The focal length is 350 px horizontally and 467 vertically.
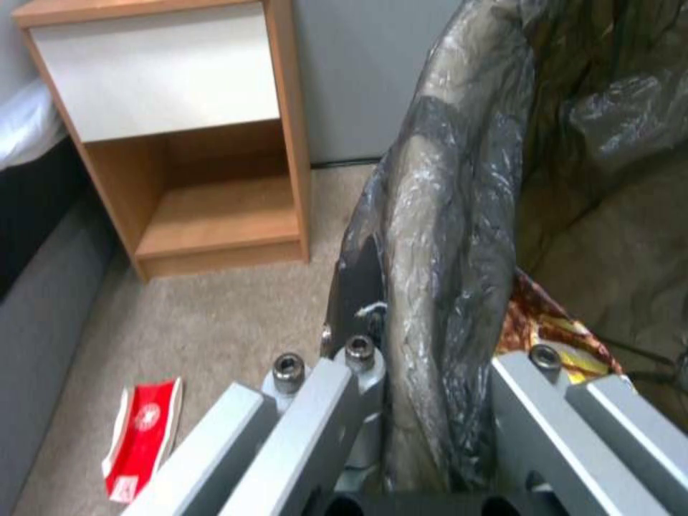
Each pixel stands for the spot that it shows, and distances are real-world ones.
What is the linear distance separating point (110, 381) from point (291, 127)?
1.629 feet

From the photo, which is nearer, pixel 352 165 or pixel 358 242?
pixel 358 242

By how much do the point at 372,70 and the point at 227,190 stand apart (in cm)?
43.3

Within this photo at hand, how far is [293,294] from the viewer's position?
0.750 meters

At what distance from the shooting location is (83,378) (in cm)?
66.5

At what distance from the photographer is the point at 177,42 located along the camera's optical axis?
544 millimetres

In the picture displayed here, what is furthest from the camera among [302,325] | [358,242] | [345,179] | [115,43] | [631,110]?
[345,179]

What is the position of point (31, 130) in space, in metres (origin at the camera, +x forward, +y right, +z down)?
(0.544, -0.490, -0.156)

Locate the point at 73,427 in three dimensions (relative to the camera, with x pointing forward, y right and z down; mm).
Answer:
(607, -473, 217)

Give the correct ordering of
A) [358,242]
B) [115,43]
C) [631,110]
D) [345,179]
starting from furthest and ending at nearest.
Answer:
[345,179]
[115,43]
[631,110]
[358,242]

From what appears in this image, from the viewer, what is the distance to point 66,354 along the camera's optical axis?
66.3cm

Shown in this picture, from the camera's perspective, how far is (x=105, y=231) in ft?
2.665

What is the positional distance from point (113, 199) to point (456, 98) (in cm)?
77.3

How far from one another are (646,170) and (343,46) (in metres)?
0.774

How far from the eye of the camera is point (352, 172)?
100.7 centimetres

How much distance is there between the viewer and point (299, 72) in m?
0.886

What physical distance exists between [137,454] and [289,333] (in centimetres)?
28.9

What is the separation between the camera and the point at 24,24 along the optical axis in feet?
1.745

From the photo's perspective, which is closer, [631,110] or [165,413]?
[631,110]

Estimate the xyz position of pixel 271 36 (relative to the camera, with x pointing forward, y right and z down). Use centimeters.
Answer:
(55.1, -11.3, -26.8)

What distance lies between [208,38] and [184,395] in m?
0.457

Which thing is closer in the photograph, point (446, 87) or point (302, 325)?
point (446, 87)

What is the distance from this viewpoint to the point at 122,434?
57.1 centimetres
